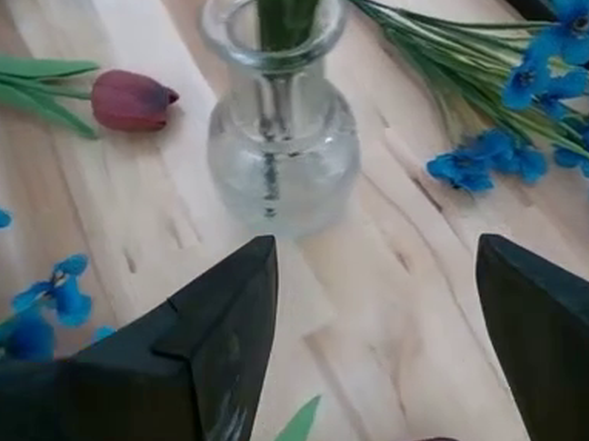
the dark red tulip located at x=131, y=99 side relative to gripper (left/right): Left
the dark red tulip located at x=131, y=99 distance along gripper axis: 19 cm
